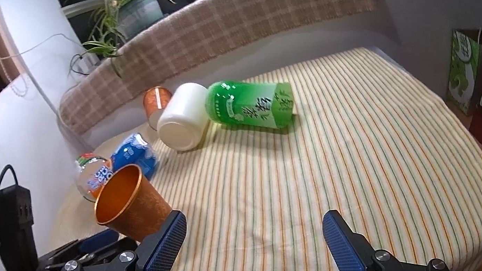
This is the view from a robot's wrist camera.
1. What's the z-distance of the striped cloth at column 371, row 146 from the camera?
8.2 inches
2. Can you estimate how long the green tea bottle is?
4.7 inches
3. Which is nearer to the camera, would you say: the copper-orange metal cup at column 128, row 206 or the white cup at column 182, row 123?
The copper-orange metal cup
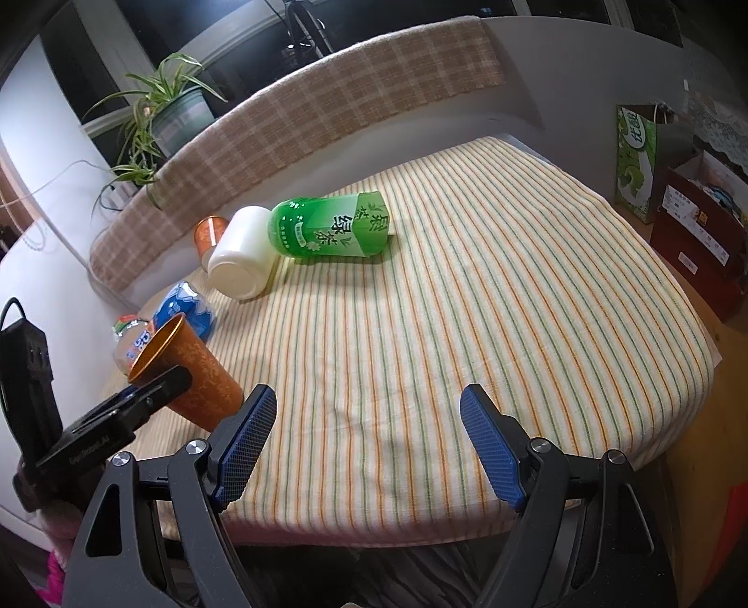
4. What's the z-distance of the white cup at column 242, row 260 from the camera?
10.5 inches
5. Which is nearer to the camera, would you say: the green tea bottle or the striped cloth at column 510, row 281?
The striped cloth
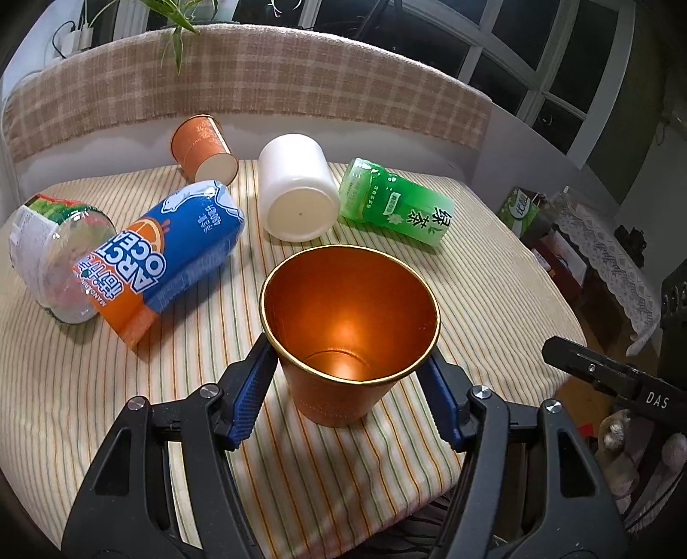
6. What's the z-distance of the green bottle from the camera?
9.6 inches
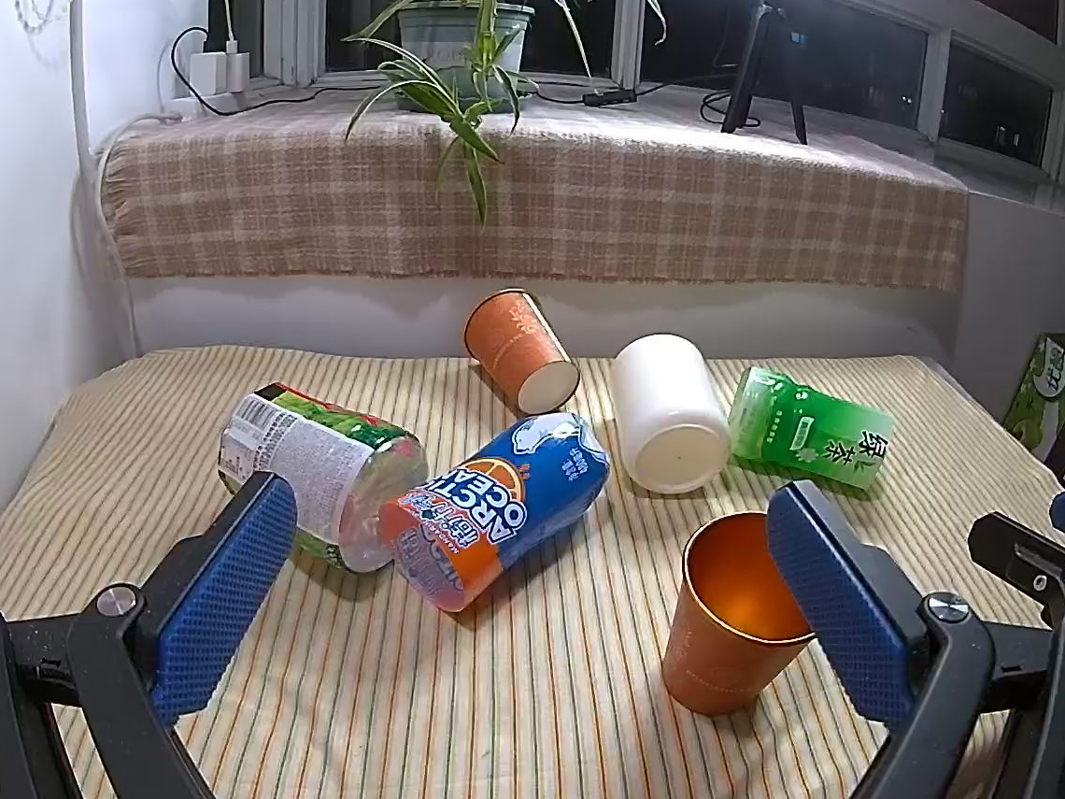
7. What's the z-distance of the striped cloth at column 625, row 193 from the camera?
19.1 inches
